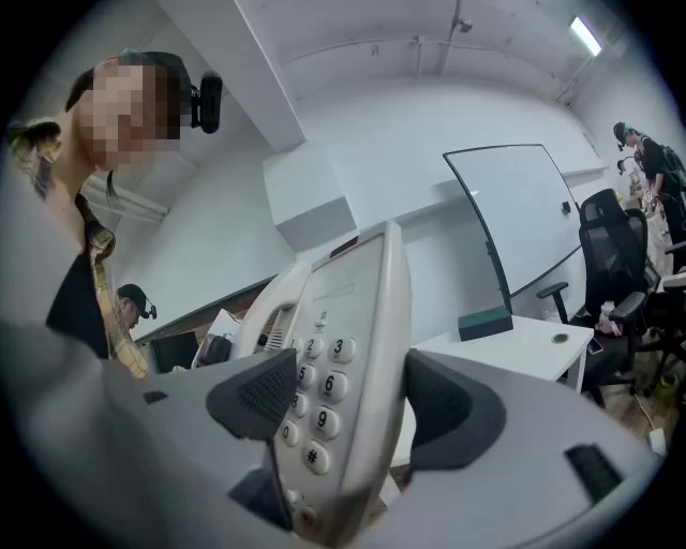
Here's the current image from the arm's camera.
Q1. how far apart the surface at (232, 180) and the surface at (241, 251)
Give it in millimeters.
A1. 690 mm

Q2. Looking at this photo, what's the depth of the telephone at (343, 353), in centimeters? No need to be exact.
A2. 8 cm

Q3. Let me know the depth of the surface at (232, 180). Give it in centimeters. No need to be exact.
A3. 114 cm

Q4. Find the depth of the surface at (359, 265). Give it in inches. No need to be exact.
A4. 4 in

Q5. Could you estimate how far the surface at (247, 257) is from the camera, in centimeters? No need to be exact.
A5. 104 cm

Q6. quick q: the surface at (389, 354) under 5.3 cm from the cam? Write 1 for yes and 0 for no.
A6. 0

